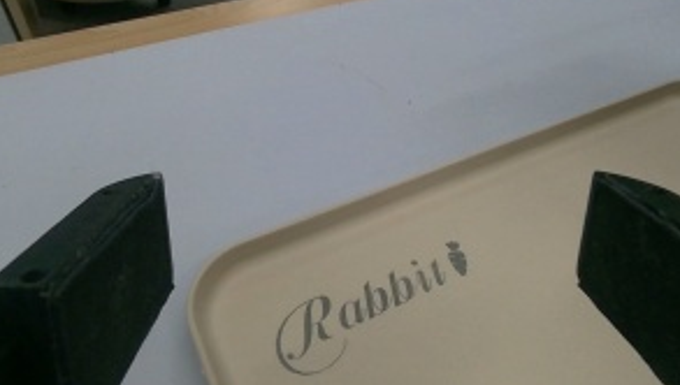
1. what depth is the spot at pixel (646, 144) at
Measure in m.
0.313 m
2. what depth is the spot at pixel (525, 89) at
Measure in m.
0.357 m
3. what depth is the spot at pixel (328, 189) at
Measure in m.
0.278 m
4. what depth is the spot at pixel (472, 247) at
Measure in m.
0.250 m
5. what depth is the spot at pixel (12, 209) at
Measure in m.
0.258 m
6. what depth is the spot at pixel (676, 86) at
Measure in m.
0.348 m
